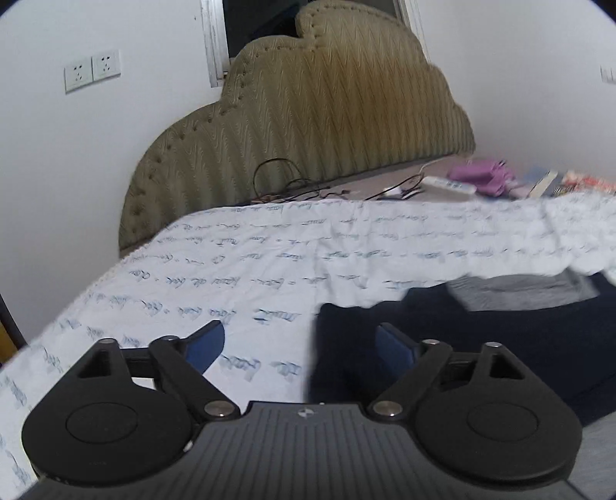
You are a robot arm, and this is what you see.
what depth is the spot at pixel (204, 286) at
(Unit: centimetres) Its depth is about 33.9 cm.
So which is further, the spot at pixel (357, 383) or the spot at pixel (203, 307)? Farther: the spot at pixel (203, 307)
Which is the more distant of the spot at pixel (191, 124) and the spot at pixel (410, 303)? The spot at pixel (191, 124) sits farther back.
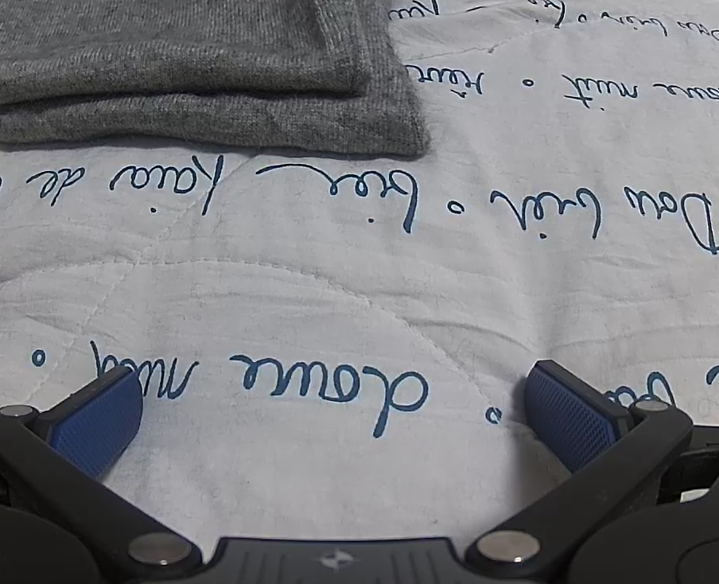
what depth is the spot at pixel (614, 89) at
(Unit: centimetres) Its depth is about 21.4 cm.
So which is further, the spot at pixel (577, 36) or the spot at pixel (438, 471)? Farther: the spot at pixel (577, 36)
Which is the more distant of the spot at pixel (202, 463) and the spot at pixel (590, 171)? The spot at pixel (590, 171) sits farther back.
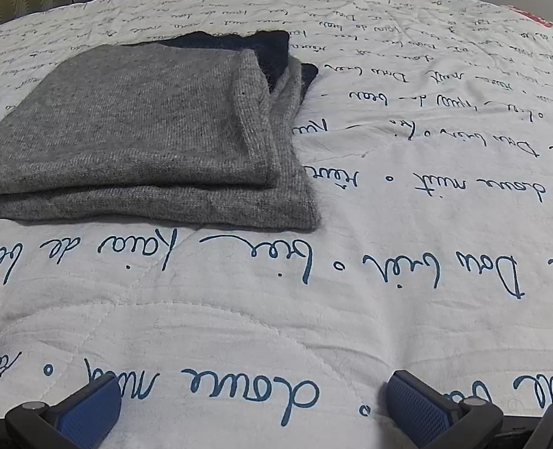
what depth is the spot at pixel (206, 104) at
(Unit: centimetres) Its depth is about 23.0 cm.
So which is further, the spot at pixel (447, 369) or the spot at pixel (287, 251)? Farther: the spot at pixel (287, 251)
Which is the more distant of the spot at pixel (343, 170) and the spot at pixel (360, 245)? The spot at pixel (343, 170) sits farther back.
